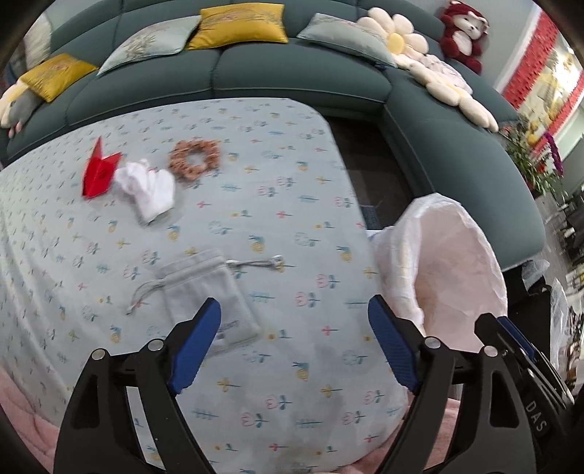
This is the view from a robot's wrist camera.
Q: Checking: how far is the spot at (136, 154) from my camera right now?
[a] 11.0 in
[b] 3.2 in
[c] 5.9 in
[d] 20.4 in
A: a
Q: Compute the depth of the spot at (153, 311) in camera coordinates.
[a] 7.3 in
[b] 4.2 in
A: a
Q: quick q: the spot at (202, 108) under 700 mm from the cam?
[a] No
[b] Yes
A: b
